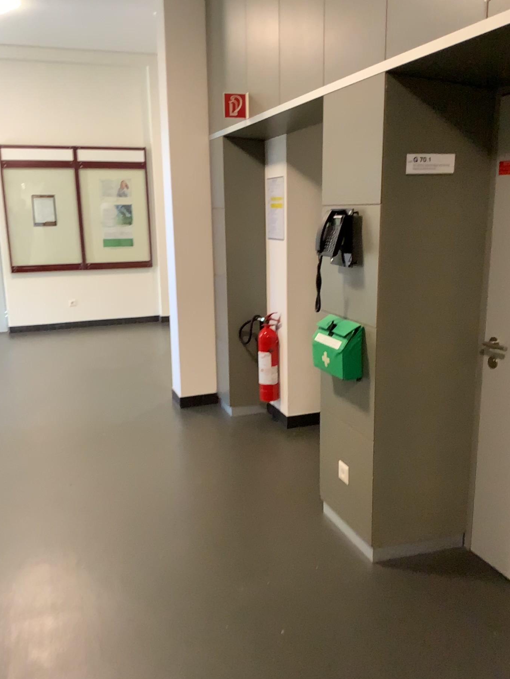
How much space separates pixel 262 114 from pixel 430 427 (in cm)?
192

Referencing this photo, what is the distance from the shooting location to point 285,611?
2411 mm

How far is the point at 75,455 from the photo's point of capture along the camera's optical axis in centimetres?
396

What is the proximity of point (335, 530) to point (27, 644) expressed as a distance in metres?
1.44

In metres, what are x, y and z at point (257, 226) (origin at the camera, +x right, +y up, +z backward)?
(0.02, 0.83, -4.34)

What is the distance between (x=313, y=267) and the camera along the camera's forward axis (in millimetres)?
3959

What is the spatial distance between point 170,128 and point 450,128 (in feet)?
8.41

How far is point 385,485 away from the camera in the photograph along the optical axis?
2.62 meters

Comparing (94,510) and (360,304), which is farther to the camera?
(94,510)

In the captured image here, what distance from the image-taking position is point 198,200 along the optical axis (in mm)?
4440

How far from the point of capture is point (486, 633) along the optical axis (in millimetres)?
2267

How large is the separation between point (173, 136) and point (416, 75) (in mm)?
2517

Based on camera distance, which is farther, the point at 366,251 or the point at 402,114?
the point at 366,251

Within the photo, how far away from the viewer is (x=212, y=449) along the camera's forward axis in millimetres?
4055

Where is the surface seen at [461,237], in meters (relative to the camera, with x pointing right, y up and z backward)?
(0.86, 0.43, -2.48)

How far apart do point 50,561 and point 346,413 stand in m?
1.53

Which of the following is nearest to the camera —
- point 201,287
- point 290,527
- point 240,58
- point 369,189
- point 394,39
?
point 394,39

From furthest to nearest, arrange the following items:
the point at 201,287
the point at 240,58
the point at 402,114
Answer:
1. the point at 201,287
2. the point at 240,58
3. the point at 402,114

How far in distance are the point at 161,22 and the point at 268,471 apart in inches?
128

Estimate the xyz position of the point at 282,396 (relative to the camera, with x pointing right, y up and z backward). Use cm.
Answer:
(20, -42, -437)

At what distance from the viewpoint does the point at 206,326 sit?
458 centimetres

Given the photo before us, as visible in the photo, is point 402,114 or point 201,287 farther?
point 201,287

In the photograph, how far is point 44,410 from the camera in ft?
15.9
